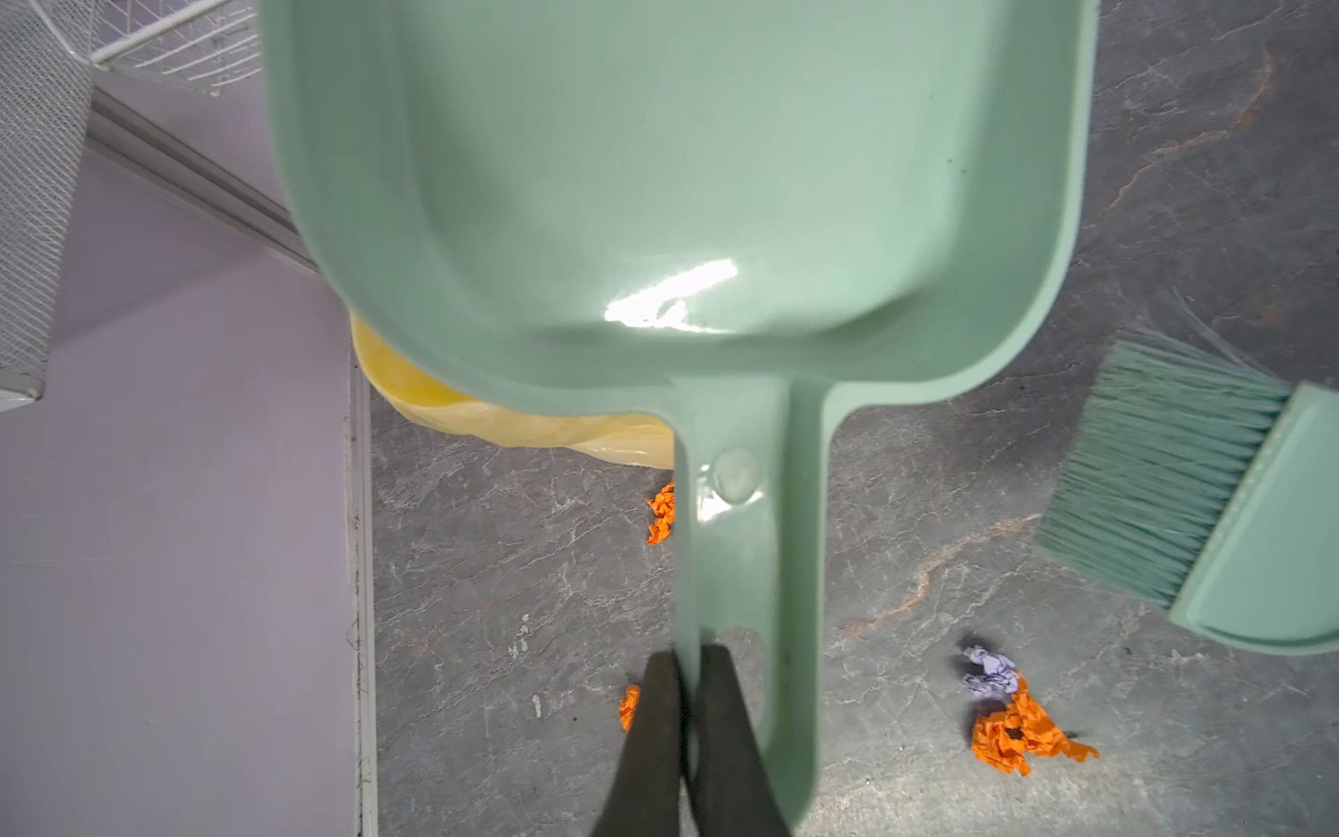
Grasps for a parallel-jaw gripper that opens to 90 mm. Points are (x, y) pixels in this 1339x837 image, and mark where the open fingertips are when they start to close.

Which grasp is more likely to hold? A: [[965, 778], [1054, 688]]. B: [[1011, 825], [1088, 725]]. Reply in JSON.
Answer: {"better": "A", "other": "off_balance"}

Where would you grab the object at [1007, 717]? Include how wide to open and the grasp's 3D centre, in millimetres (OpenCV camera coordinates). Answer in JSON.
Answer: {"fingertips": [[953, 753], [1049, 688]], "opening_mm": 80, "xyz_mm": [231, 206, 336]}

